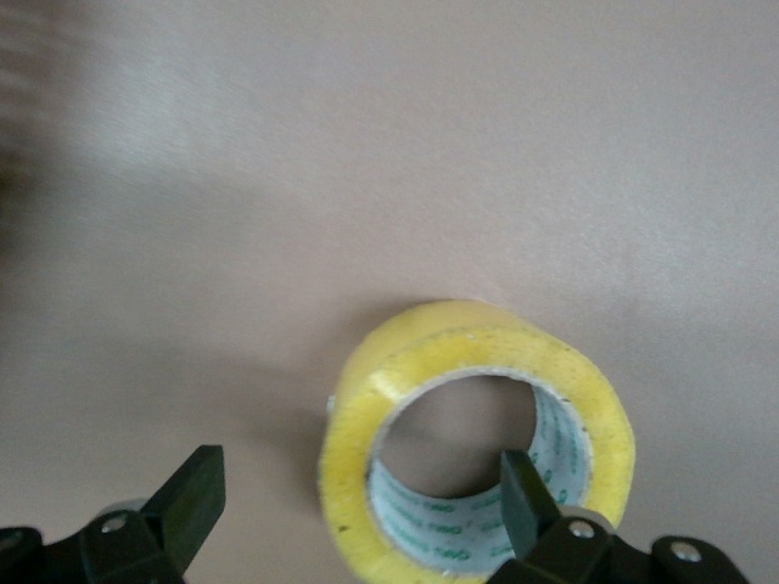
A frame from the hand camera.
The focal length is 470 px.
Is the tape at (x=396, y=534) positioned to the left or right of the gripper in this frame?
right
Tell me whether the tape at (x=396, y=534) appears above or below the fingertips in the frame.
below
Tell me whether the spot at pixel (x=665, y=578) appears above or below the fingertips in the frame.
below
